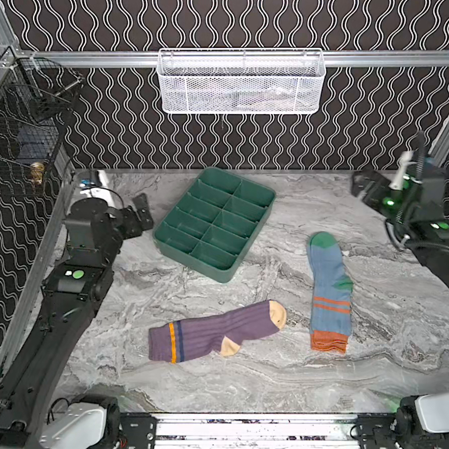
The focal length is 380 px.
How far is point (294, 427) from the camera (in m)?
0.776
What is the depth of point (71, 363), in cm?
85.2
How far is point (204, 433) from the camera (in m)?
0.775
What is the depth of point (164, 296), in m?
0.956
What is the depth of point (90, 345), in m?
0.879
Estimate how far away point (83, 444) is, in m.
0.586
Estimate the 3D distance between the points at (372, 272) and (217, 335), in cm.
44.1
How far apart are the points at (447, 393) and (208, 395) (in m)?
0.461
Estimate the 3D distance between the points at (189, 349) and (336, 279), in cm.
41.2
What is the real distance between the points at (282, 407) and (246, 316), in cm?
21.0
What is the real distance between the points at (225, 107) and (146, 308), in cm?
53.4
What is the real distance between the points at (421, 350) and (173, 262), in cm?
64.0
